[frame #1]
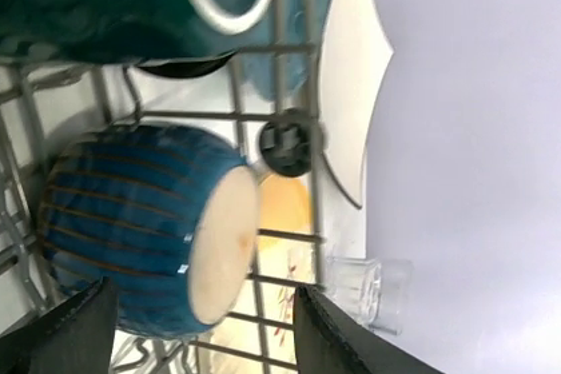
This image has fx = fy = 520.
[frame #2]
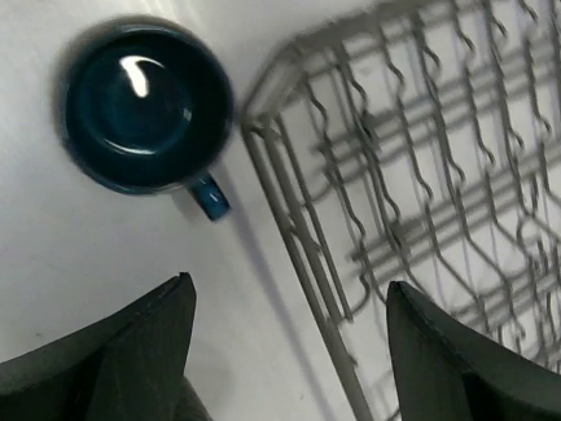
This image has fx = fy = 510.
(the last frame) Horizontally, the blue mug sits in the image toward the left.
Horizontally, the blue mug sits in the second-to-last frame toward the left.
